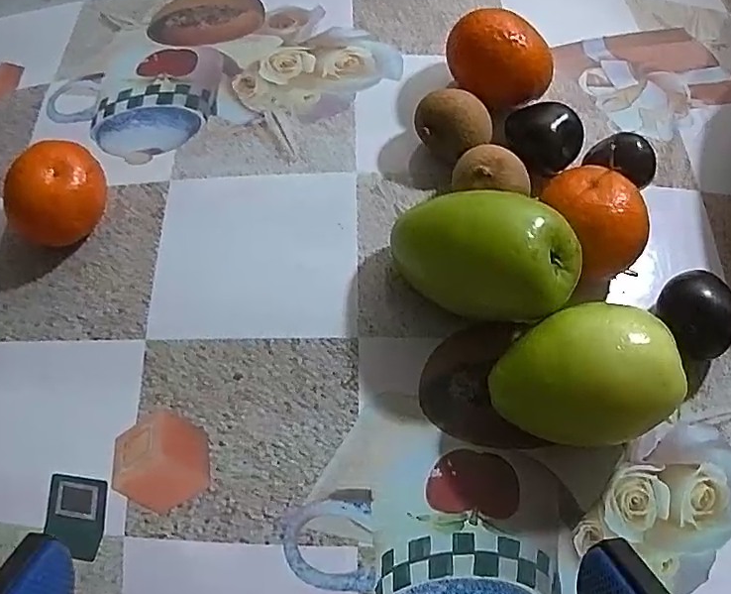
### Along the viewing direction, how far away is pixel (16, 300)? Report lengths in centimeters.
19.0 centimeters

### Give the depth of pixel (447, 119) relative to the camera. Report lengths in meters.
0.197 meters

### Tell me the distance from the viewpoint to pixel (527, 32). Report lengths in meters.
0.202 meters

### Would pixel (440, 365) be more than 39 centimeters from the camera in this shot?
No

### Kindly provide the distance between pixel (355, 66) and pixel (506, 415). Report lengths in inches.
5.9 inches

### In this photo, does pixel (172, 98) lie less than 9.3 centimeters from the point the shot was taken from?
No

